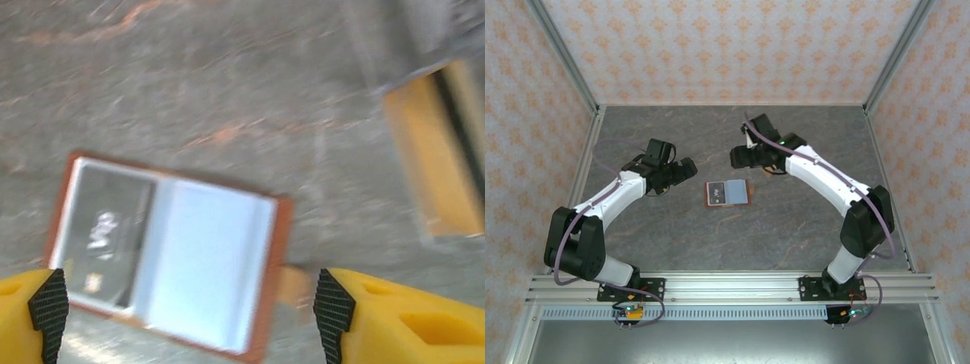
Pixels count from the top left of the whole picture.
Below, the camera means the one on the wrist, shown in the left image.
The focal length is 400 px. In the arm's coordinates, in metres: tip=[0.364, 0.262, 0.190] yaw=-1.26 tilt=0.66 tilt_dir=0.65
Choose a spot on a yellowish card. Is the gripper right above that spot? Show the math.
Yellowish card: at (437, 165)
Going straight down, the gripper lands at: (254, 233)
Error right in the image ≈ 0.099 m
Error up in the image ≈ 0.039 m
Image right, in the arm's axes = (cos(yaw), sin(yaw)) = (cos(-1.26), sin(-1.26)) = (0.306, -0.952)
Image up, in the arm's axes = (-sin(yaw), cos(yaw)) = (0.952, 0.306)
Move = error right × image right + error up × image up = 0.099 × (0.306, -0.952) + 0.039 × (0.952, 0.306) = (0.067, -0.082) m
New position = tip + move = (0.364, 0.262) + (0.067, -0.082) = (0.431, 0.180) m
Length of the move = √(0.067² + (-0.082)²) = 0.106 m
Lined up (within 0.02 m)? 0.106 ≥ 0.02, so no
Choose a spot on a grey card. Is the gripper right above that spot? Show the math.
Grey card: at (103, 236)
Going straight down, the gripper lands at: (254, 233)
Error right in the image ≈ -0.101 m
Error up in the image ≈ -0.003 m
Image right, in the arm's axes = (cos(yaw), sin(yaw)) = (cos(-1.26), sin(-1.26)) = (0.306, -0.952)
Image up, in the arm's axes = (-sin(yaw), cos(yaw)) = (0.952, 0.306)
Move = error right × image right + error up × image up = -0.101 × (0.306, -0.952) + (-0.003) × (0.952, 0.306) = (-0.034, 0.095) m
New position = tip + move = (0.364, 0.262) + (-0.034, 0.095) = (0.330, 0.357) m
Length of the move = √((-0.034)² + 0.095²) = 0.101 m
Lined up (within 0.02 m)? 0.101 ≥ 0.02, so no
